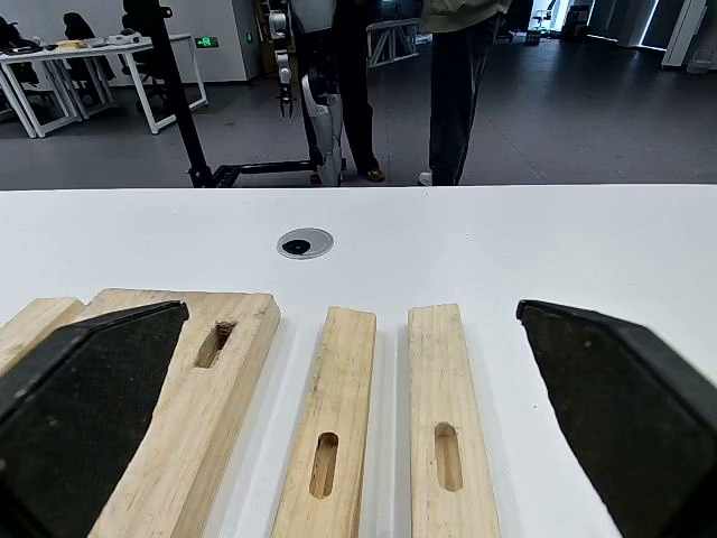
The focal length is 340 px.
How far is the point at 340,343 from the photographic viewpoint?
0.724ft

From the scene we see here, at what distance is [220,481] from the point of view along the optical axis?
177mm

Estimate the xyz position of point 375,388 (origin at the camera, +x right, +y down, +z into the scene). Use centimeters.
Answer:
(1.3, 6.4, 21.9)

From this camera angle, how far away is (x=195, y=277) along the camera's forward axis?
31.7cm

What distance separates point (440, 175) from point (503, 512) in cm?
179.8

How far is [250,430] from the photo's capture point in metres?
0.200

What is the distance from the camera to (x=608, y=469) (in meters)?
0.061

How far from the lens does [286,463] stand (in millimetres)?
185

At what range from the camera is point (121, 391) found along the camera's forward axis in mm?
71

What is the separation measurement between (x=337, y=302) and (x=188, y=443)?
0.148 meters

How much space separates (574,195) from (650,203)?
0.078 m

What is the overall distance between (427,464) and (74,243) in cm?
42.2

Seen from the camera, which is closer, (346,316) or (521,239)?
(346,316)

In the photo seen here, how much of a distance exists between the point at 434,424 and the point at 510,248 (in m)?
0.221

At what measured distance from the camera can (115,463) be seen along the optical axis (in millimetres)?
67

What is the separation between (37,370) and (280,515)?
127 mm

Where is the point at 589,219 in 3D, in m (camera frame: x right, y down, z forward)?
(0.252, -0.076, 0.366)

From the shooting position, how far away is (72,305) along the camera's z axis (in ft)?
0.862

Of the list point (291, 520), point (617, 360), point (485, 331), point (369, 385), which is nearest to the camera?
point (617, 360)

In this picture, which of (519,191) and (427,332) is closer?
(427,332)

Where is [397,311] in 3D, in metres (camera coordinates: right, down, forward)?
(0.033, 0.017, 0.273)

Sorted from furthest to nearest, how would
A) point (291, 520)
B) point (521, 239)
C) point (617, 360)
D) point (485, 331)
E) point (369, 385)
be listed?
point (521, 239) → point (485, 331) → point (369, 385) → point (291, 520) → point (617, 360)

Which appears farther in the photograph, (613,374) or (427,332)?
(427,332)
